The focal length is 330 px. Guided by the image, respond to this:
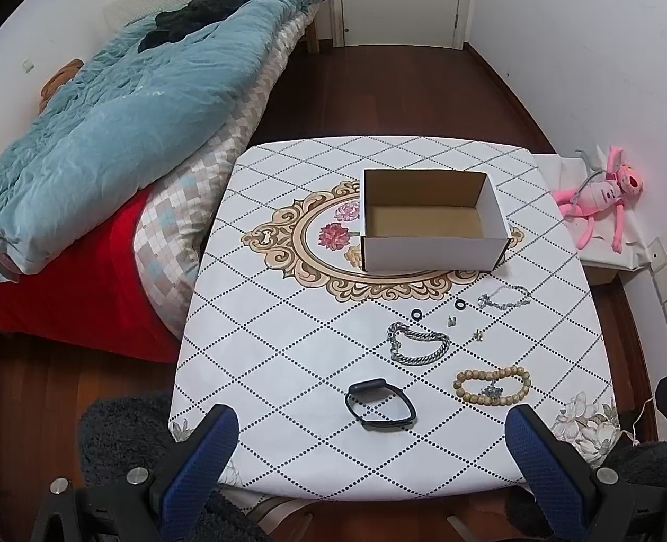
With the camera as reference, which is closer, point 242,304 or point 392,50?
point 242,304

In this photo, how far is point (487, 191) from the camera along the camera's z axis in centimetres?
41.0

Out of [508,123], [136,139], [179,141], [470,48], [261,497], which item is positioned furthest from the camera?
[470,48]

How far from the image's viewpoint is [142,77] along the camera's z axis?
0.77 meters

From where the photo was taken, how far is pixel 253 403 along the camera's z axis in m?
0.34

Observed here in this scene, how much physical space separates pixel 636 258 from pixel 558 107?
0.74m

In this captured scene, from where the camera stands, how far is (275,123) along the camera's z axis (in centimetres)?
142.9

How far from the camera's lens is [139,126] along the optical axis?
1.488 ft

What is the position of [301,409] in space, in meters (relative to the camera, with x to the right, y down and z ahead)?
(-0.038, 0.152, 0.336)

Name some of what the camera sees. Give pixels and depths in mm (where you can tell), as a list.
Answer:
- heavy silver chain bracelet [416,344]
- blue quilt [113,126]
- black band [380,405]
- thin silver chain [504,297]
- table [272,375]: 360 mm
- wooden bead bracelet [493,385]

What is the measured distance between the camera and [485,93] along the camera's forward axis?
151.2 cm

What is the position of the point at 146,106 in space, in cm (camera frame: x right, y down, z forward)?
(-34.9, -31.1, 47.2)

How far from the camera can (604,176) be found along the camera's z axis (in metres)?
0.70

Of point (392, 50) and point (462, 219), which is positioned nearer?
point (462, 219)

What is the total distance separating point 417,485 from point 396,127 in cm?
137.9

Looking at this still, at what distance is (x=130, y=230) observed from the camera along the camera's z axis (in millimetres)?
452

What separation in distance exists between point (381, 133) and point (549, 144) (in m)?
0.75

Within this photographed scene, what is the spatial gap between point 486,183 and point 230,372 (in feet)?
1.38
